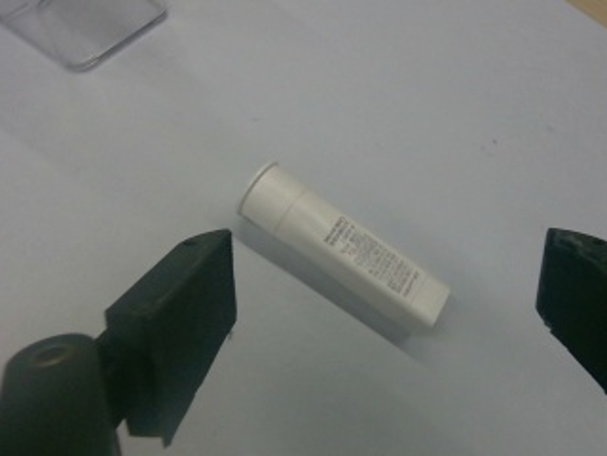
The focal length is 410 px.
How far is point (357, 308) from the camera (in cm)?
17.0
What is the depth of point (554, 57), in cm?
26.7
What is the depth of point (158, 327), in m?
0.06
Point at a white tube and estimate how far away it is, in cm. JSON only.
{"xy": [406, 293], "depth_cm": 15.6}
